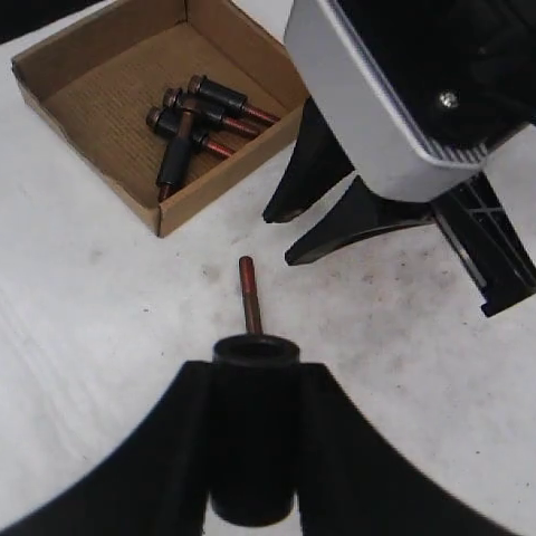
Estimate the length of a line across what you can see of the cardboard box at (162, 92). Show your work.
Actual span ≈ 16.1 cm
Endpoints: (80, 155), (254, 23)
Span in the image = √((254 − 80)² + (155 − 23)²) = 218 px
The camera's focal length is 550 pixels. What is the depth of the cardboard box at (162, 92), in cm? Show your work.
Distance from the camera = focal length × actual span / span in the image = 550 × 16.1 / 218 = 40.6 cm
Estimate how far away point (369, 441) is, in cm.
8.4
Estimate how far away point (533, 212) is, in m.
0.409
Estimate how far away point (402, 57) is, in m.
0.142
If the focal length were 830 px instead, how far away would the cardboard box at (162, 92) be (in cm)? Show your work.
Distance from the camera = focal length × actual span / span in the image = 830 × 16.1 / 218 = 61.3 cm
